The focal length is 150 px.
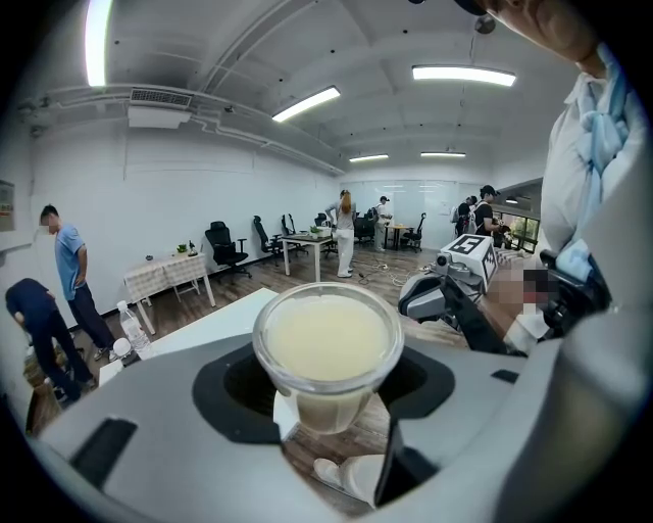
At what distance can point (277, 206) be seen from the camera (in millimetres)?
3911

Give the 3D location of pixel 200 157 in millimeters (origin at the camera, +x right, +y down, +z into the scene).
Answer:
(-2399, -1925, 2103)

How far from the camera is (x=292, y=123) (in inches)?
131.85

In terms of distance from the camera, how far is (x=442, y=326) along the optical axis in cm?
143.0

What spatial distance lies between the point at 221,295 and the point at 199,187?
2.08m

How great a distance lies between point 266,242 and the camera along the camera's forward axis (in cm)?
358.1

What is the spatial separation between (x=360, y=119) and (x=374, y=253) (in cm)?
384.0

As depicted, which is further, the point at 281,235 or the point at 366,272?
the point at 281,235

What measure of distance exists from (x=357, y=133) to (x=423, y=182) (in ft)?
9.05

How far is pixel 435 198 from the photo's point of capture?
4.36 m

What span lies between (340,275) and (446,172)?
198.45 inches

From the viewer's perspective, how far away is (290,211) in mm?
4320

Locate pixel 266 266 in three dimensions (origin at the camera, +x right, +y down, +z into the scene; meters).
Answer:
(-1.382, 0.162, 3.394)

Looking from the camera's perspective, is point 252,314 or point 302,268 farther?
point 302,268

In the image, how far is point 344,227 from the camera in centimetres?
256.8

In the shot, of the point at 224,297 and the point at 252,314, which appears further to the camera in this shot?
the point at 224,297

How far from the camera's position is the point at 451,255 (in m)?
0.22

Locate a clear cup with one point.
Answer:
[327, 351]
